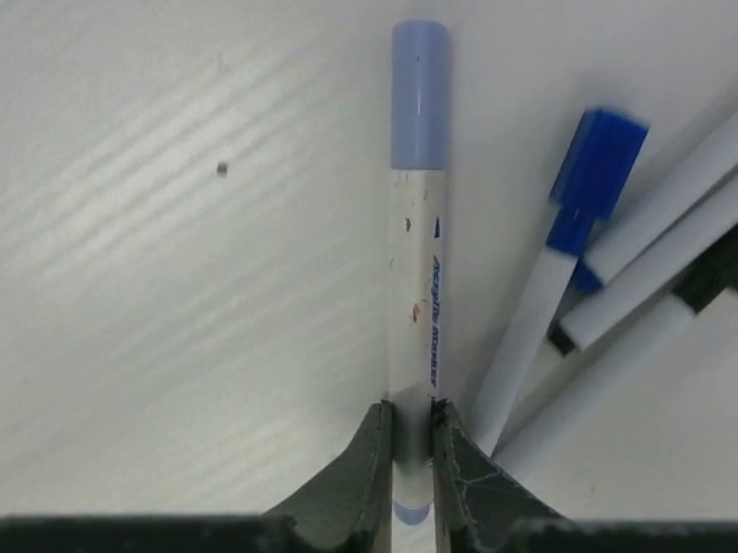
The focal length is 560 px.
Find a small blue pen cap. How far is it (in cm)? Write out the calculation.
Location: (420, 56)
Endpoints: (392, 95), (448, 95)
Span in the image = 448 - 392 = 56 px
Real span ≈ 1.2 cm
Depth = focal length × real span / span in the image = 560 × 1.2 / 56 = 12.0 cm
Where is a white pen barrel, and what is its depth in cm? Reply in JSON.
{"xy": [597, 316], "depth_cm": 14.0}
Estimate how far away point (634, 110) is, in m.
0.132
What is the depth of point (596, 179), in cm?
12.7
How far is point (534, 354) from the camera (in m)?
0.144
